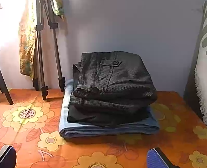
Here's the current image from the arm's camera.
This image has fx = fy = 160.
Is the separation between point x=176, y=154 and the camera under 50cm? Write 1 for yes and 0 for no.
1
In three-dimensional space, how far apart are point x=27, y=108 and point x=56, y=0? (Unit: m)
0.35m
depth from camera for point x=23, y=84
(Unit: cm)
60cm
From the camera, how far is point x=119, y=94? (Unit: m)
0.38m
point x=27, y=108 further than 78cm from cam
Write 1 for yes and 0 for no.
0
